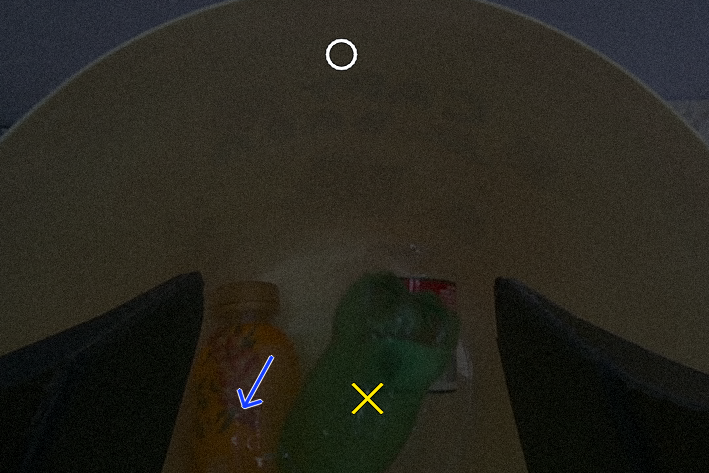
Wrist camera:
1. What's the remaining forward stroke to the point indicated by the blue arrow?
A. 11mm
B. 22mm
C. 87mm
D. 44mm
B
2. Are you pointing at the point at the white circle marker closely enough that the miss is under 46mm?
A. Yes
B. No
A
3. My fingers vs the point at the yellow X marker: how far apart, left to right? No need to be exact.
5mm to the right
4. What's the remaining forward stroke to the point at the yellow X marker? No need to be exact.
14mm
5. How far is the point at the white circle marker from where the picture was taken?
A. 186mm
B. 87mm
A
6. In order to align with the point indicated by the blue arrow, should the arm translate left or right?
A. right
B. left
B
